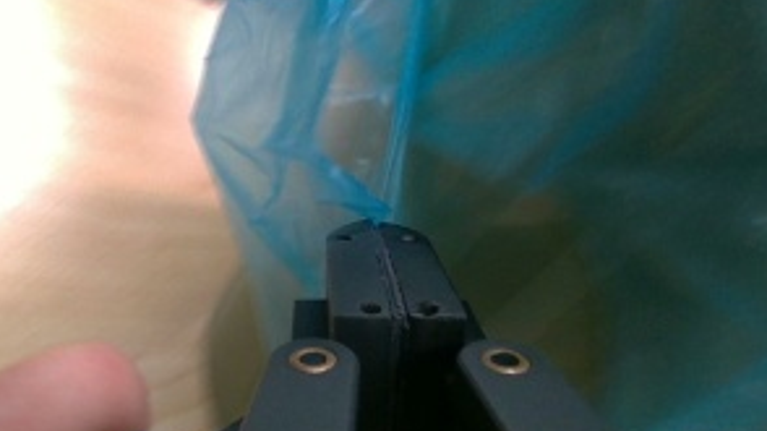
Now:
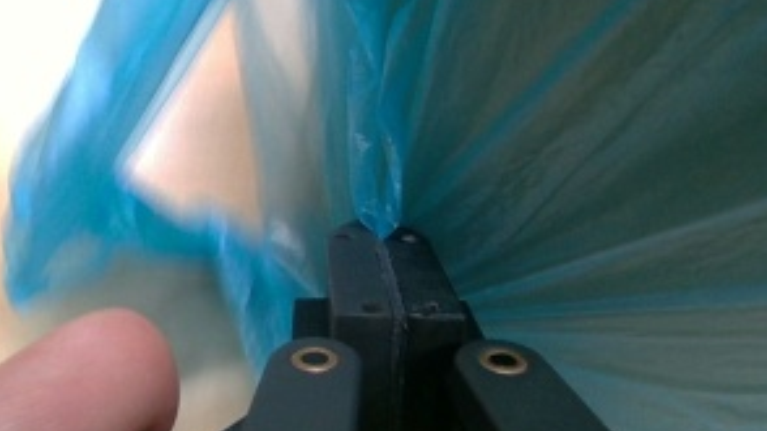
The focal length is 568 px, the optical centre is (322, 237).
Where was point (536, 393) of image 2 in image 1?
on the gripper
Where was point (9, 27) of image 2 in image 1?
out of view
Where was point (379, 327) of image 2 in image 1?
on the gripper
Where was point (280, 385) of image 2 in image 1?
on the gripper
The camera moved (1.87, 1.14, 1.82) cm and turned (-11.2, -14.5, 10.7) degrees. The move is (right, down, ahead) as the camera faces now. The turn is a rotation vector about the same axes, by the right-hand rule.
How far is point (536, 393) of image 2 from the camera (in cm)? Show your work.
Match in image 1: it moves with the camera, so can't triangulate
Estimated depth ≈ 6.5 cm
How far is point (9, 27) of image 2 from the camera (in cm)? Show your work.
Match in image 1: out of view, so can't triangulate
Estimated depth ≈ 19.4 cm
